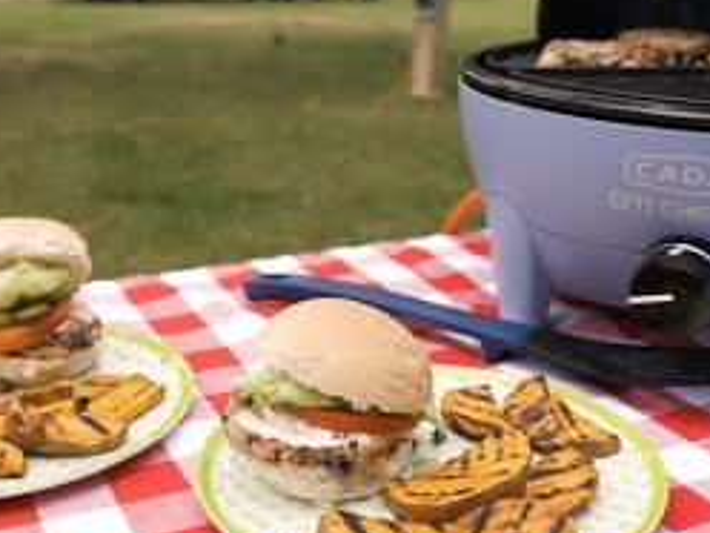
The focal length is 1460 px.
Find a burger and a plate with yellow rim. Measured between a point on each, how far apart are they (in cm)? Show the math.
Burger: pixel (330, 402), depth ~ 82.1 cm
Plate with yellow rim: pixel (299, 522), depth ~ 78.5 cm
Offset across the image ~ 6.2 cm
Depth offset = 82.1 - 78.5 = 3.6 cm
Distance = sqrt(offset across the image**2 + depth offset**2) = sqrt(6.2**2 + 3.6**2) = 7.2 cm
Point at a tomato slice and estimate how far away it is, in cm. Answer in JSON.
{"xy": [10, 333], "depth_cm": 92.6}
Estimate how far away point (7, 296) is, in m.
0.927
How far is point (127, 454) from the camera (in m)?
0.841
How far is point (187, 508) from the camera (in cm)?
81.7
